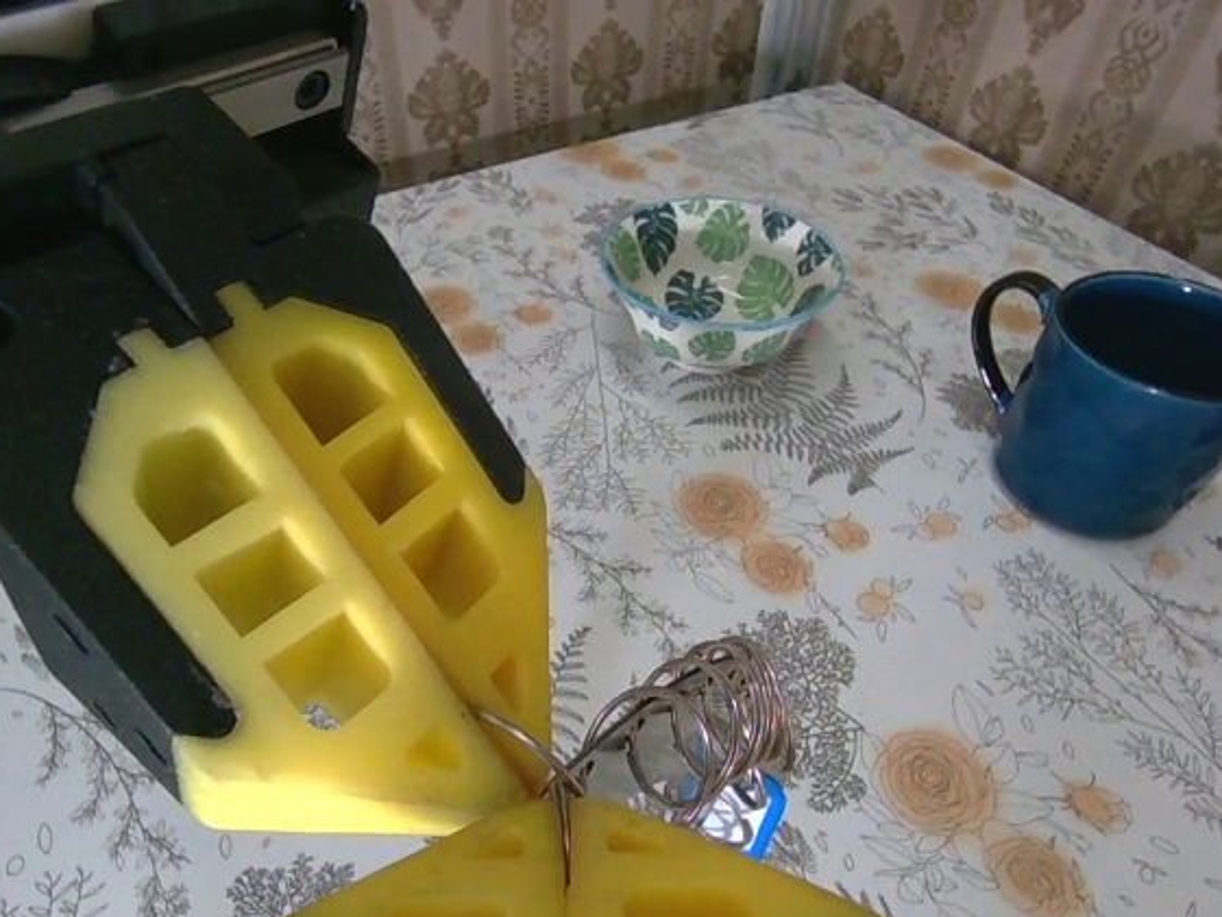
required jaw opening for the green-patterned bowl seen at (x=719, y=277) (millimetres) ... 116
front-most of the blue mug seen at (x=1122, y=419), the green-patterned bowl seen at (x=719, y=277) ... blue mug
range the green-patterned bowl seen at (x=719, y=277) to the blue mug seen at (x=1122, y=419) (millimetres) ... 226
